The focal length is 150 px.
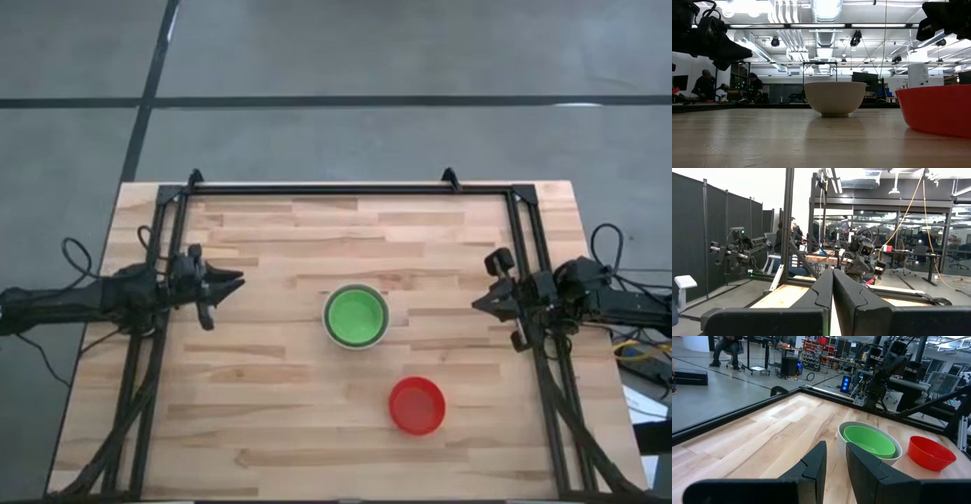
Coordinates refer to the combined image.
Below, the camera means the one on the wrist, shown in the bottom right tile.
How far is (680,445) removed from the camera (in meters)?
0.316

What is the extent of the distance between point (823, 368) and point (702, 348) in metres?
3.450

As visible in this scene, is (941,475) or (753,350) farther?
(753,350)

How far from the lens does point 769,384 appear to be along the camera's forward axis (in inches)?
128.29

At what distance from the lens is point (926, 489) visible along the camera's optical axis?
3.5 cm

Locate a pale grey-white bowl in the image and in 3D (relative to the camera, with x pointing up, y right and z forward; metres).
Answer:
(840, 434), at (-0.030, 0.040, 0.347)

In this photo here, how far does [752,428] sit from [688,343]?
17.737 ft

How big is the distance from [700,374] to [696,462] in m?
3.074

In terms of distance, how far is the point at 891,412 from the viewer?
78.7 cm

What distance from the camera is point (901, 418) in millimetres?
753

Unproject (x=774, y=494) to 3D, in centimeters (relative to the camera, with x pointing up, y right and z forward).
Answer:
(-1.7, -1.2, 3.6)

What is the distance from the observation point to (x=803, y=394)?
0.827 m

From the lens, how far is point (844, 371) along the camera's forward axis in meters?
4.001

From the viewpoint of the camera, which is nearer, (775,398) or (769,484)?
(769,484)

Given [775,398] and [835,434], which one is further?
[775,398]

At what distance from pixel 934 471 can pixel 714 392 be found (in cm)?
299.2

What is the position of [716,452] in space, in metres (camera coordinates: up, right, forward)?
(-0.066, -0.228, 0.322)

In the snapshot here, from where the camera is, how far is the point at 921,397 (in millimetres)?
1030
